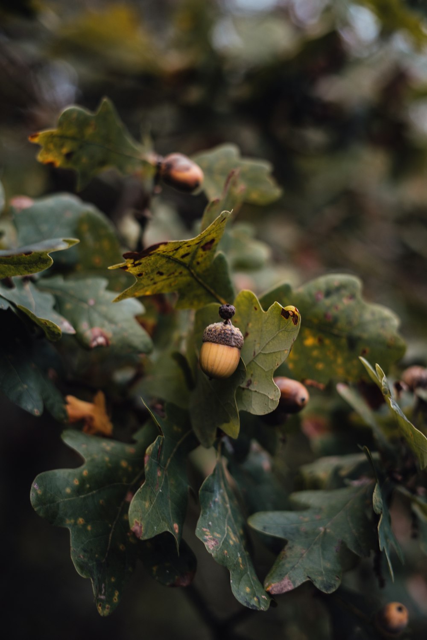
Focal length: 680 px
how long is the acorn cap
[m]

Approx. 0.014 meters.

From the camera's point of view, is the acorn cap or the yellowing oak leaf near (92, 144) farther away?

The yellowing oak leaf.

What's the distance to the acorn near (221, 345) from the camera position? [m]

Approx. 0.236 meters.

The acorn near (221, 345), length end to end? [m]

Approx. 0.026 meters.

